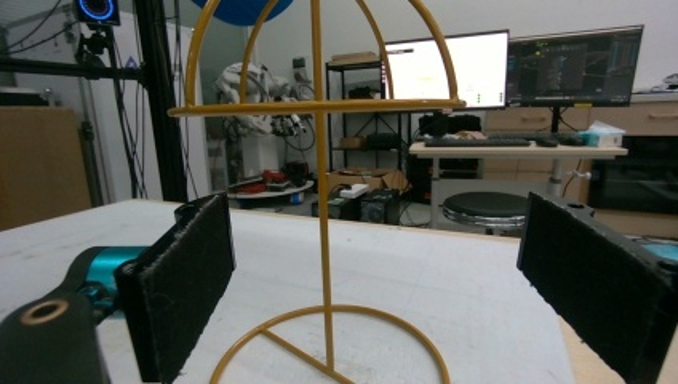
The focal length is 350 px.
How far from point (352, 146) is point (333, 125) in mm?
355

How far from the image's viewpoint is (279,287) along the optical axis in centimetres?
36.0

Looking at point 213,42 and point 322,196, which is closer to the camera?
point 322,196

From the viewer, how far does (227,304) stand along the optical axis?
1.076 feet

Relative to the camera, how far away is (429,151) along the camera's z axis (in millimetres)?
1435

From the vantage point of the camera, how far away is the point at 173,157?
5.015 ft

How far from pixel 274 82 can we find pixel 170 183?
2019 millimetres

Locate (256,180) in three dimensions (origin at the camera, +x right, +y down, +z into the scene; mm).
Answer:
(-738, -102, 3133)

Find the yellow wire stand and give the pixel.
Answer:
(320,175)

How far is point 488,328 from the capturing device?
279mm

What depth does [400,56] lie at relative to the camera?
176.2cm

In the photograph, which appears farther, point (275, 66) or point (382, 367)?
point (275, 66)

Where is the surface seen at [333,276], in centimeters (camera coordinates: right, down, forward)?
(-0.6, 9.2, 38.0)

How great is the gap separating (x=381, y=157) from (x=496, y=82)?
6.108 ft

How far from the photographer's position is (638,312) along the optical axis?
0.063 metres

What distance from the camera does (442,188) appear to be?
6.119 feet
